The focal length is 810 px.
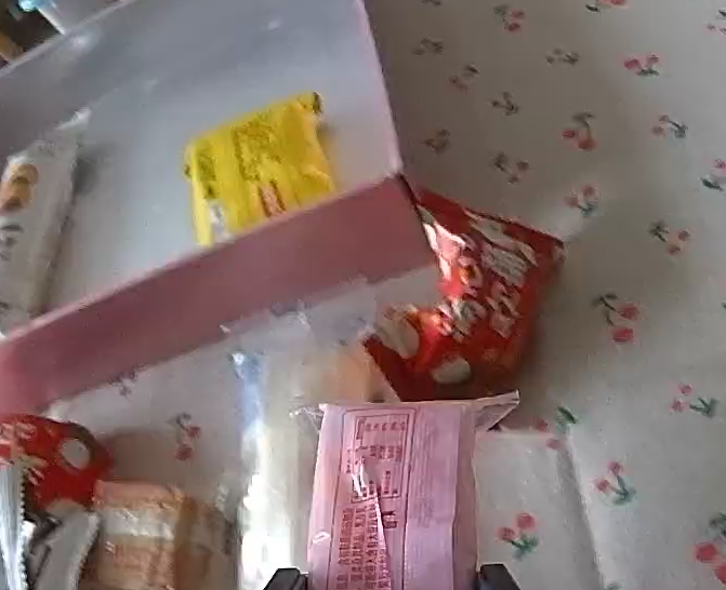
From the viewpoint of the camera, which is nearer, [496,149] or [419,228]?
[419,228]

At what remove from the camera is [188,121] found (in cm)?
38.2

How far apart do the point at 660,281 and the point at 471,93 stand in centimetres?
12.0

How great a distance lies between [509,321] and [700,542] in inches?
3.24

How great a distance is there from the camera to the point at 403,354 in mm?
226

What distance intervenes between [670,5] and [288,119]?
16.5 cm

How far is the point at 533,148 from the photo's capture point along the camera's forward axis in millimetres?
290

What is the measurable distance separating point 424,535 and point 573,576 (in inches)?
3.84

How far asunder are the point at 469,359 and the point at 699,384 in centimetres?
6.8

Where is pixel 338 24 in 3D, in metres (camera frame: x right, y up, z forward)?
(-0.013, 0.132, 0.380)

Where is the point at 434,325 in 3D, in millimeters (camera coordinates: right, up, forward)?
(20, -9, 225)

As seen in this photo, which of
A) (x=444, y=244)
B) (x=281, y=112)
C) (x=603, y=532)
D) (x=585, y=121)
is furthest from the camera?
(x=281, y=112)

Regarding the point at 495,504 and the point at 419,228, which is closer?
the point at 495,504

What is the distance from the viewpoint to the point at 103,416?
30.2 centimetres

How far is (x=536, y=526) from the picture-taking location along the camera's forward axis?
0.21 m

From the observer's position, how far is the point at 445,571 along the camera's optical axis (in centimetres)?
12.1

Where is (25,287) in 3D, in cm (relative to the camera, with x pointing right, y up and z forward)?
(-14.5, 0.6, 32.8)

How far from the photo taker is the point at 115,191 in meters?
0.38

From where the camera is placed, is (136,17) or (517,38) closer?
(517,38)

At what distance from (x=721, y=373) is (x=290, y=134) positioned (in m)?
0.18

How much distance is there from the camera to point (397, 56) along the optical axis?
0.35 meters

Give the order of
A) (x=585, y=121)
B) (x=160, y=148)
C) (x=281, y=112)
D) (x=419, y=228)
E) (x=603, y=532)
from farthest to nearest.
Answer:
(x=160, y=148), (x=281, y=112), (x=585, y=121), (x=419, y=228), (x=603, y=532)

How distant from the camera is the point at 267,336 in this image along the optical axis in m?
0.29
